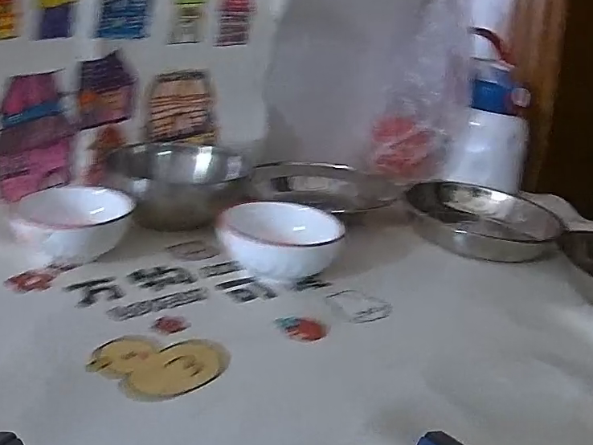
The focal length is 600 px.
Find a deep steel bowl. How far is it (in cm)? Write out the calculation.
Position in the image: (180, 187)
Edges: (111, 187), (245, 187)
Size in pixels = 245 − 111 = 134 px
True size ≈ 10.5 cm
Distance = focal length × true size ÷ size in pixels = 600 × 10.5 ÷ 134 = 47.0 cm
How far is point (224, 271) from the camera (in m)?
0.428
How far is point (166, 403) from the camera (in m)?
0.288
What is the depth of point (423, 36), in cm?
58.1
